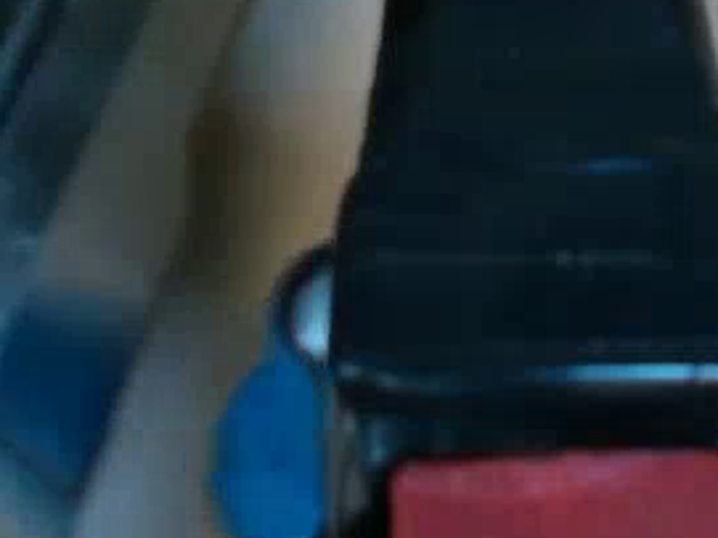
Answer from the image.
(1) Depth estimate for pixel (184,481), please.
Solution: 28.1cm
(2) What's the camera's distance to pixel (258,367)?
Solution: 28.3cm
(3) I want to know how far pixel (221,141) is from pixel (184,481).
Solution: 6.8cm
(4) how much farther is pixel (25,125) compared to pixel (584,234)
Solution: 15.7cm
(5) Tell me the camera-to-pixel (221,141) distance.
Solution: 31.1cm
